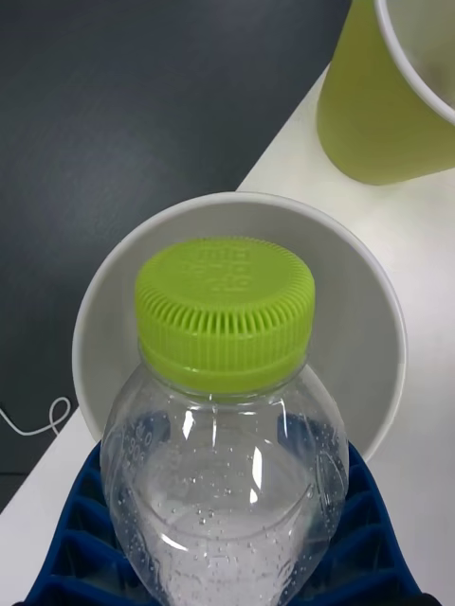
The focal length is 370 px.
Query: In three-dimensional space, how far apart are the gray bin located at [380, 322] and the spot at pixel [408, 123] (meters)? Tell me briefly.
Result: Close to 0.140 metres.
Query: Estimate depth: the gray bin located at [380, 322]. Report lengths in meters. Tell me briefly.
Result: I'd say 0.246 metres.
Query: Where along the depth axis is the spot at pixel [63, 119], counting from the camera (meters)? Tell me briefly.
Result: The spot at pixel [63, 119] sits about 1.136 metres away.
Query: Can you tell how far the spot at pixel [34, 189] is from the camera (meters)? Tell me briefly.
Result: Roughly 1.159 metres from the viewpoint.
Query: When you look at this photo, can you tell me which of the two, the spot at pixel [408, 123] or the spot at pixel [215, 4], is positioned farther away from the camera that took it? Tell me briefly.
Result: Probably the spot at pixel [215, 4].
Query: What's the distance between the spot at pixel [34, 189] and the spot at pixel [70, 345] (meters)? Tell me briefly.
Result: Best guess: 0.504 metres.
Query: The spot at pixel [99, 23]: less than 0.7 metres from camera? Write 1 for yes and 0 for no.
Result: 0
